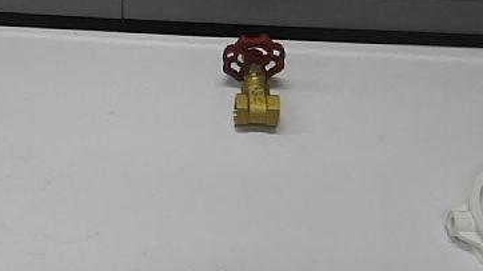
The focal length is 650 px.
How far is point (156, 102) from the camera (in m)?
0.53
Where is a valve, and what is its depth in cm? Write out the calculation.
Pixel: (254, 59)
Edge pixels: (254, 36), (254, 124)
Apparent size = 124 − 36 = 88 px
Actual size ≈ 7.3 cm
Depth = focal length × actual size / apparent size = 650 × 7.3 / 88 = 53.9 cm
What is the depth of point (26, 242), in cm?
42.0
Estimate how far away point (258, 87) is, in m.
0.51
